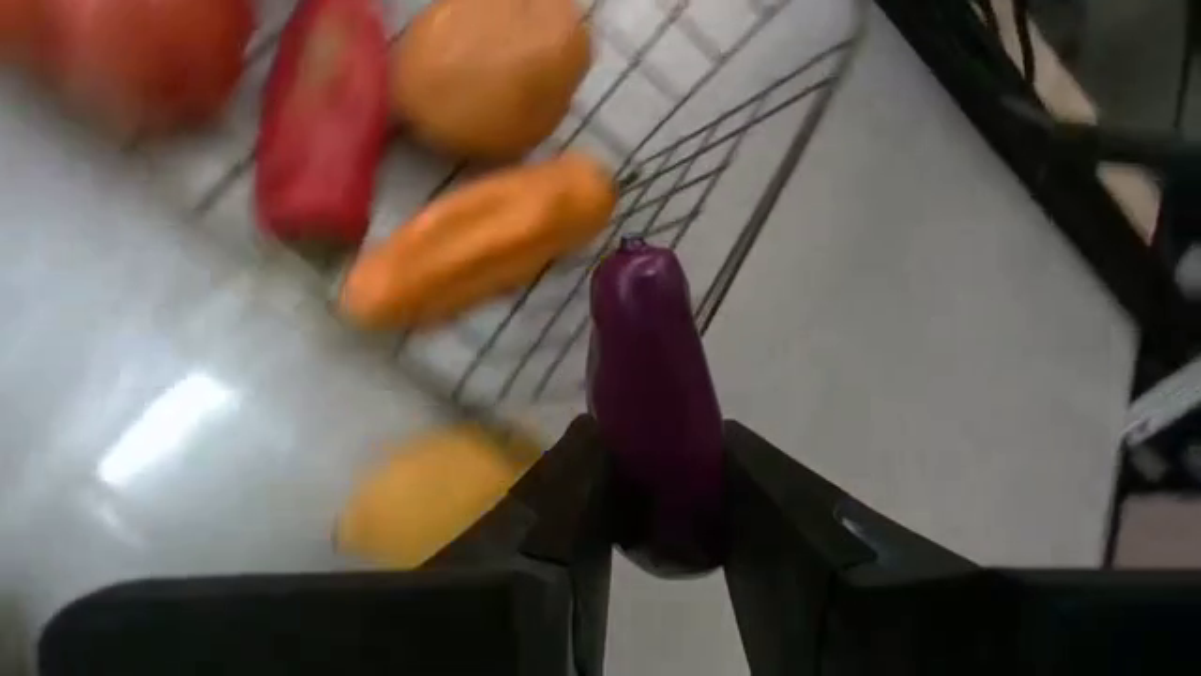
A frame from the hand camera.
Estimate the carrot's real width, not how big it looks in the image. Reply in plain English. Answer: Around 4.1 centimetres, I'd say.
Quick one: the dark purple eggplant or the carrot, which is farther out from the camera? Reply in plain English. Answer: the carrot
Judging from the image, how far is the dark purple eggplant at (653, 384) from the carrot at (477, 237)? Reply in plain English. Answer: I get 15.3 centimetres.
